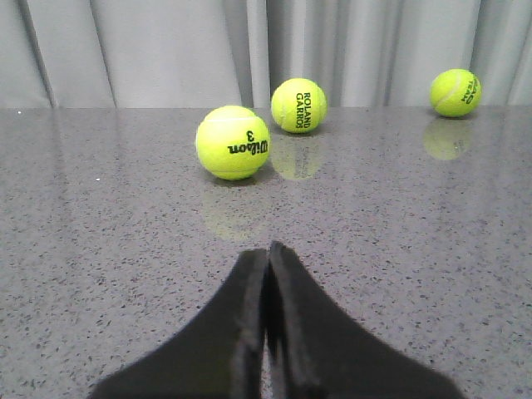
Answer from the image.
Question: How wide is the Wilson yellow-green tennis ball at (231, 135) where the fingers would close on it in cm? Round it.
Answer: 7 cm

